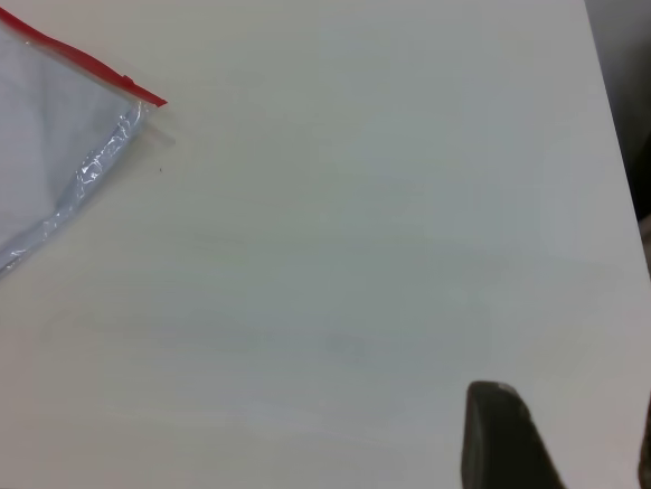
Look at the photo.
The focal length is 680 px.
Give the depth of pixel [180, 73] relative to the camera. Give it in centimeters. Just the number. 62
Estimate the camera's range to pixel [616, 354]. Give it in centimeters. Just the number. 51
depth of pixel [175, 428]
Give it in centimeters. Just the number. 46
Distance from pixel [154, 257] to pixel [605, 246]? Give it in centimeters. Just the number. 36
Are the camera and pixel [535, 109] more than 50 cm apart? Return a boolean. True
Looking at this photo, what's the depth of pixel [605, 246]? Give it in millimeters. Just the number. 560
